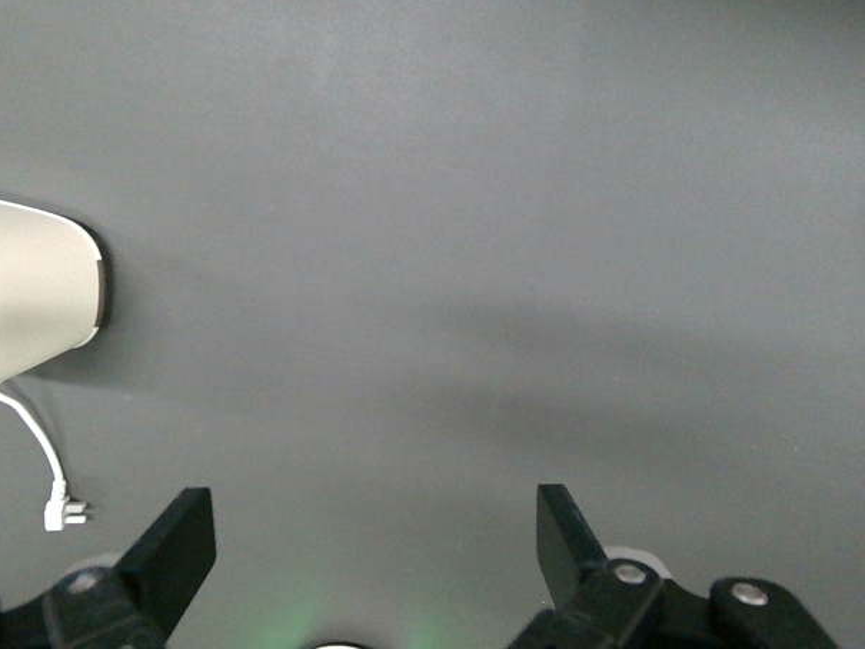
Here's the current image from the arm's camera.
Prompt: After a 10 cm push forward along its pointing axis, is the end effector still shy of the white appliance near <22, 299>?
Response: yes

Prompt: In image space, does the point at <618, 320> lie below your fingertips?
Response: No.

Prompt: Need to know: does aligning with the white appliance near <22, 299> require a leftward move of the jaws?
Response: yes

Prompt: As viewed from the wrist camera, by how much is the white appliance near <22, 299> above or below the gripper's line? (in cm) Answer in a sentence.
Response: The gripper-frame vertical offset from the gripper line to the white appliance near <22, 299> comes out to 4.8 cm up.

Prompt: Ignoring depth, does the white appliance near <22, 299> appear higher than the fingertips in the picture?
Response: Yes.

